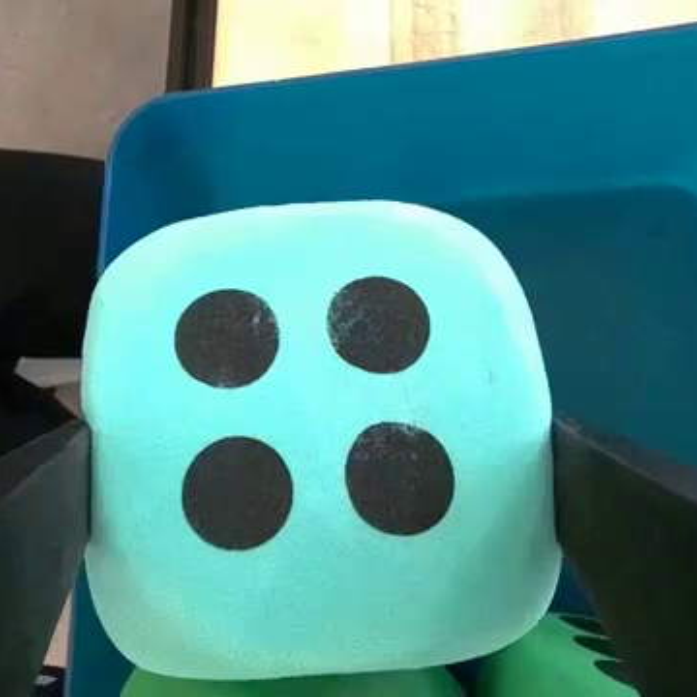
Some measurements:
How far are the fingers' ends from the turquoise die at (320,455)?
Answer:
10 mm
